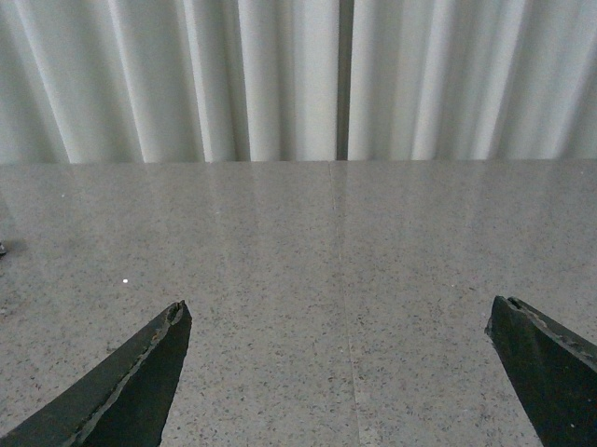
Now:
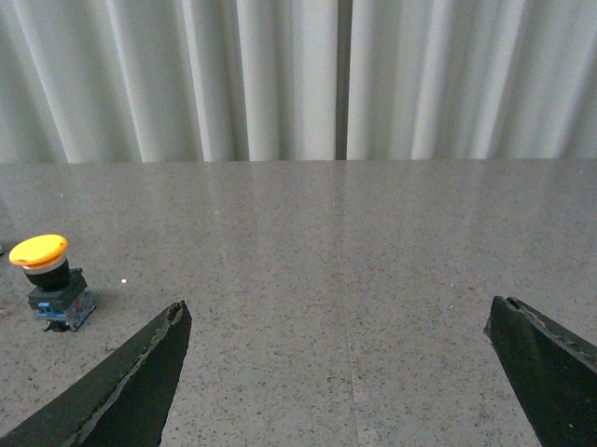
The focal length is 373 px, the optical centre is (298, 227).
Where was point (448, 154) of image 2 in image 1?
[449, 154]
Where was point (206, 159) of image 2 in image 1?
[207, 160]
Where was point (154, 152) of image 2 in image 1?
[155, 152]
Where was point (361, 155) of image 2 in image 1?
[362, 156]
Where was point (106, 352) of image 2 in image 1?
[108, 351]
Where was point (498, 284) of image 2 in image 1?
[499, 284]
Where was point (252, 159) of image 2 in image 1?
[253, 160]
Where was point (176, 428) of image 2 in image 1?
[178, 428]
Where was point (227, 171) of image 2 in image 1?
[228, 171]
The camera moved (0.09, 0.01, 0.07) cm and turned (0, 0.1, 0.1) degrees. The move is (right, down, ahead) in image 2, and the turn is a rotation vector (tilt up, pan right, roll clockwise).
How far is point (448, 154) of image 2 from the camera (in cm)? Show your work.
Same point in image 1: (449, 154)
Lens distortion: small
Corrected for the turn = (449, 154) rotated by (0, -0.1, -0.1) degrees = (448, 154)
Shift in x = 448 - 448 = 0 px, too small to triangulate
Estimated depth ~ 69.7 cm
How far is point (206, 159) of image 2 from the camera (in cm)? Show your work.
Same point in image 1: (207, 160)
Lens distortion: small
Corrected for the turn = (207, 160) rotated by (0, -0.1, -0.1) degrees = (206, 160)
Shift in y = 160 - 159 = 1 px, too small to triangulate
Estimated depth ~ 68.4 cm
